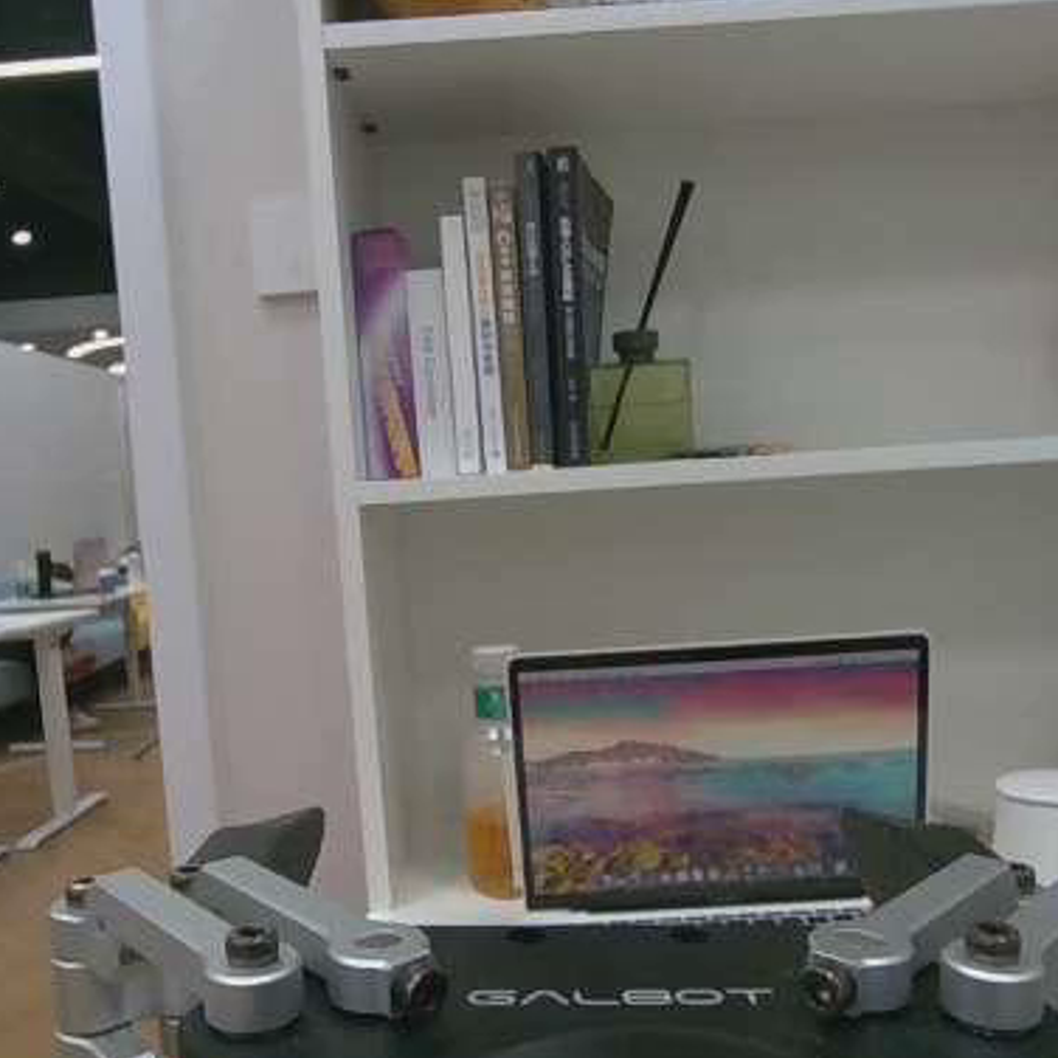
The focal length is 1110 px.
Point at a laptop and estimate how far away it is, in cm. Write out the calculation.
Position in the image: (687, 778)
Edges: (519, 791), (924, 775)
Span in the image = √((924 − 519)² + (791 − 775)²) = 405 px
Physical span ≈ 29.6 cm
Depth = focal length × physical span / span in the image = 1110 × 29.6 / 405 = 81.1 cm
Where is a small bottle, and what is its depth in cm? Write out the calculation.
Position in the image: (488, 741)
Edges: (491, 648), (491, 896)
Span in the image = 896 − 648 = 248 px
Physical span ≈ 20.4 cm
Depth = focal length × physical span / span in the image = 1110 × 20.4 / 248 = 91.3 cm
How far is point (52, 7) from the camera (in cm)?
551.4
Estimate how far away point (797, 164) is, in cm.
106.9
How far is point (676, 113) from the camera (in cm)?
102.8
